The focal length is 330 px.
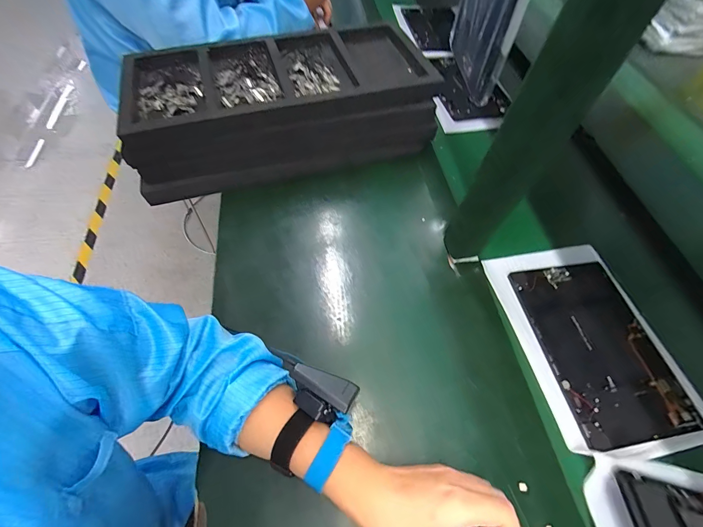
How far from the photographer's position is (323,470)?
0.29 meters

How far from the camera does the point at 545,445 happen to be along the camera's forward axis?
0.35 m

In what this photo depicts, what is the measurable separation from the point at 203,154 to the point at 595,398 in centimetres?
65.0

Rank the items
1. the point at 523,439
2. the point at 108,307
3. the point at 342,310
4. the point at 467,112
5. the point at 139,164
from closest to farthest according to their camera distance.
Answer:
the point at 108,307 < the point at 523,439 < the point at 342,310 < the point at 139,164 < the point at 467,112

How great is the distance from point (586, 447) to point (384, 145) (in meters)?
0.50

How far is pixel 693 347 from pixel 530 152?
539mm

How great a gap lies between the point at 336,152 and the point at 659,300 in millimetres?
652

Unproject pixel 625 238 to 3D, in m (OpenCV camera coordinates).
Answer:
(0.520, -0.047, 0.617)

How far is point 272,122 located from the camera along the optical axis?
0.51 meters

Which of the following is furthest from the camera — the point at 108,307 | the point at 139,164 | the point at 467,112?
the point at 467,112

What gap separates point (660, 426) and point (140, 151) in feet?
2.59

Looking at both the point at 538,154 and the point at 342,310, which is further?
the point at 342,310

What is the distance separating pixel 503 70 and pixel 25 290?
51.7 cm

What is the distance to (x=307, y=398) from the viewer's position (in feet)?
1.06

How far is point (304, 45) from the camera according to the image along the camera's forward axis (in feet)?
1.96

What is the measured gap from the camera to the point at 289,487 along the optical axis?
1.130 ft

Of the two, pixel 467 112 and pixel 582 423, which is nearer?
pixel 582 423

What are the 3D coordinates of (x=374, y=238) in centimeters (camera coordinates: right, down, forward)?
(3.7, -4.0, 52.2)

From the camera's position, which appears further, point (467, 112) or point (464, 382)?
point (467, 112)

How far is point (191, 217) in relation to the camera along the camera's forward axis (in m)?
1.47

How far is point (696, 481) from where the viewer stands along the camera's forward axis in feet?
1.16

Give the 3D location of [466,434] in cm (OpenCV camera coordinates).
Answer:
(13.2, 19.8, 37.6)

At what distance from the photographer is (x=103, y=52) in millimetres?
825
